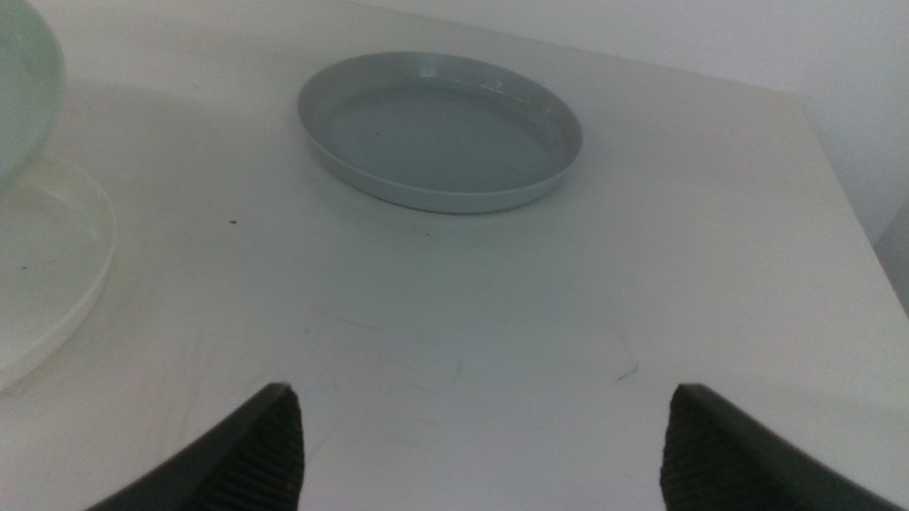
toward the white bowl at column 43, row 263, the camera-relative depth direction for the grey bowl at column 441, row 128: closer
From the camera's view, relative to the grey bowl at column 441, row 128, the white bowl at column 43, row 263 is on the left.
the on-screen vertical direction for getting the grey bowl at column 441, row 128 to the white bowl at column 43, row 263 is down
